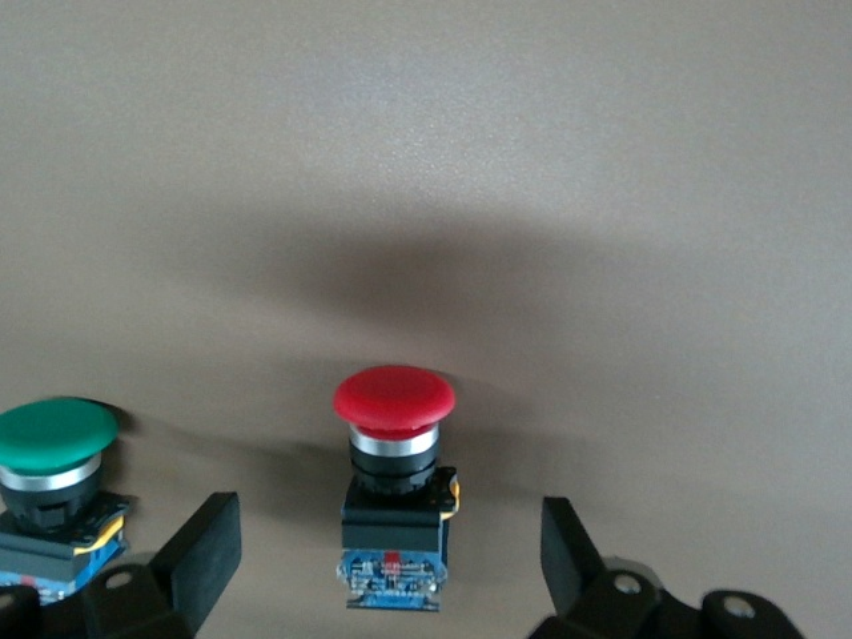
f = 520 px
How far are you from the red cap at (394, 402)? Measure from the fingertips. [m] Roughly 0.035 m.
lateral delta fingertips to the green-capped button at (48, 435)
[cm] 11.6 cm left to line up with the green-capped button at (48, 435).
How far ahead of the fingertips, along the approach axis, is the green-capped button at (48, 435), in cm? The green-capped button at (48, 435): 1.0 cm.
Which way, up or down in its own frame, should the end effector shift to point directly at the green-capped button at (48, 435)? To aim directly at the green-capped button at (48, 435), the end effector must shift, in its own frame, up.
